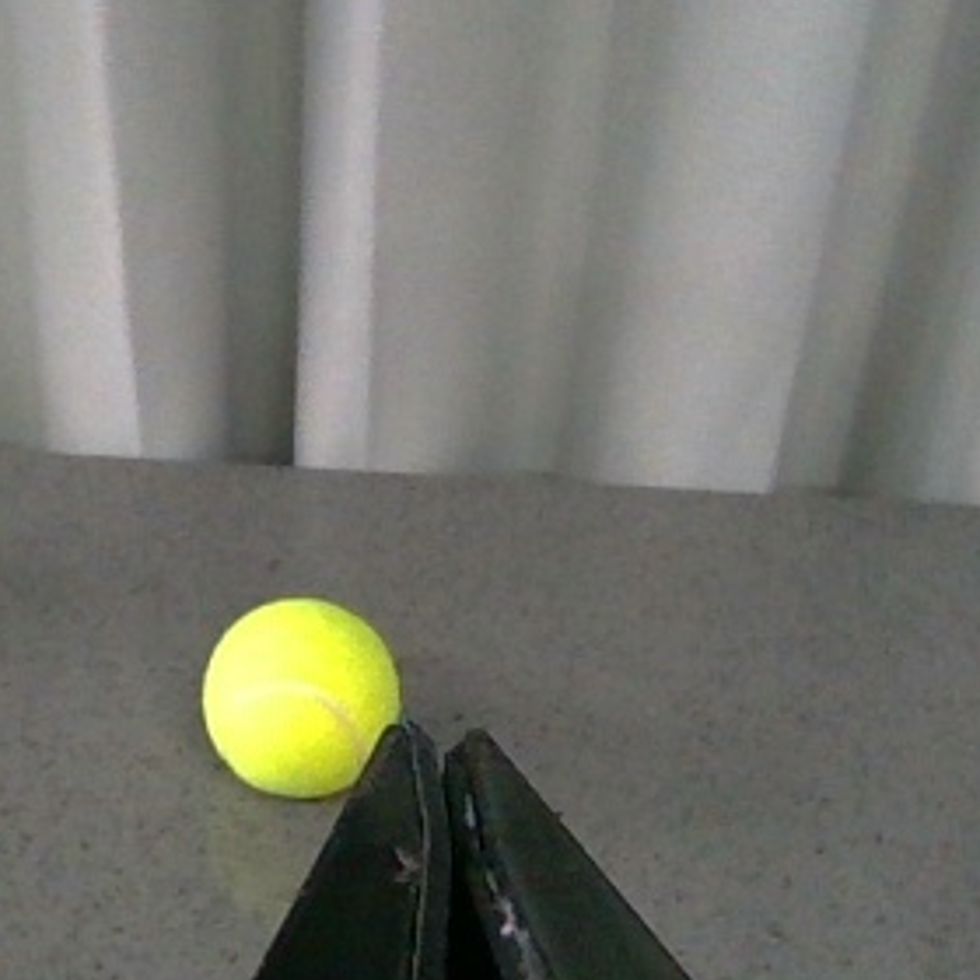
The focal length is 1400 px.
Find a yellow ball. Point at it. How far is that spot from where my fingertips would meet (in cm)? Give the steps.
Where the fingertips would meet: pixel (401, 767), depth ≈ 10.0 cm
Yellow ball: pixel (302, 684), depth ≈ 45.8 cm
Forward = object depth - fingertip depth = 45.8 - 10.0 = 35.8 cm
Right of the fingertips ≈ -0.4 cm
Down from the fingertips ≈ 5.3 cm
Total distance = √(forward² + right² + down²) = √(35.8² + (-0.4)² + 5.3²) = 36.2 cm
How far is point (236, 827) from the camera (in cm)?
47.6
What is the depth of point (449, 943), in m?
0.089
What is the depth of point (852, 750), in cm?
51.6
